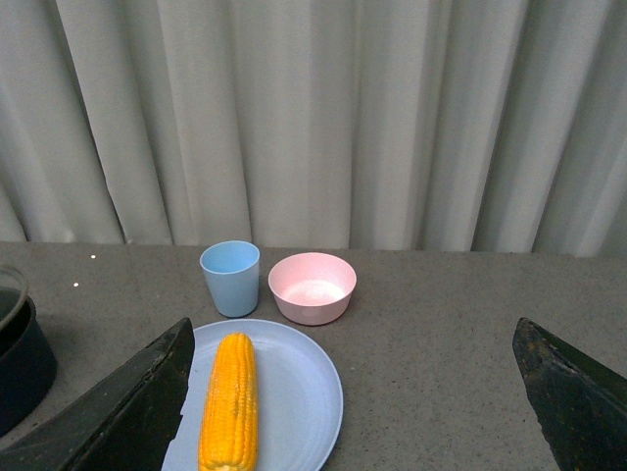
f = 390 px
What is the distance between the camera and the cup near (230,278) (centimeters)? I'd say 48.4 cm.
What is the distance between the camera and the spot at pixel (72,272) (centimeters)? I'd say 62.2 cm.
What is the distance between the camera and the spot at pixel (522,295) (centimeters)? I'd say 56.1 cm.
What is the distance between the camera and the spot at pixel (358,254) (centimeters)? I'd say 66.0 cm.
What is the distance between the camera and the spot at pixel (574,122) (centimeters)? I'd say 57.2 cm.
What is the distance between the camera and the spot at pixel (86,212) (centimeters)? I'd say 66.1 cm.
